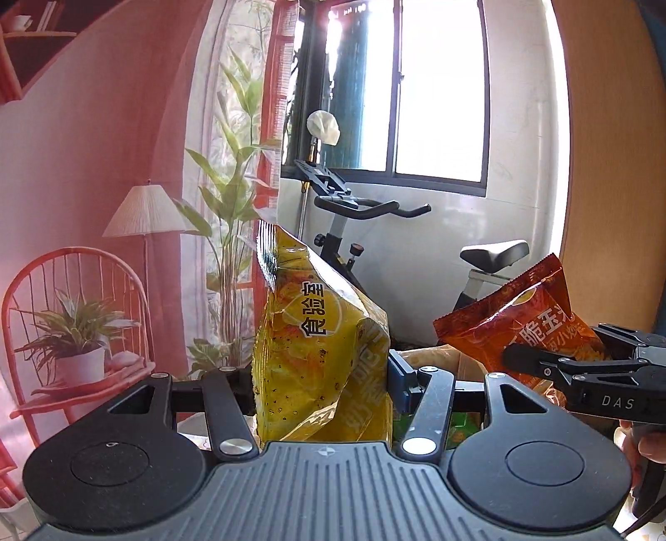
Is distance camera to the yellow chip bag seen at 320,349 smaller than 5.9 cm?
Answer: No.
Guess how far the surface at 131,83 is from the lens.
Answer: About 53.3 cm.
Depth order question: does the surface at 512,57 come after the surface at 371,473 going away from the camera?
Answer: Yes.
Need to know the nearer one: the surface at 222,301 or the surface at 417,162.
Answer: The surface at 222,301.
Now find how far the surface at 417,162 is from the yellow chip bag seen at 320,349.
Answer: About 144.4 cm.
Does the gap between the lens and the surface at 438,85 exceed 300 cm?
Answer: No.
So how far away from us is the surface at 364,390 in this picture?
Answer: About 12.3 cm.
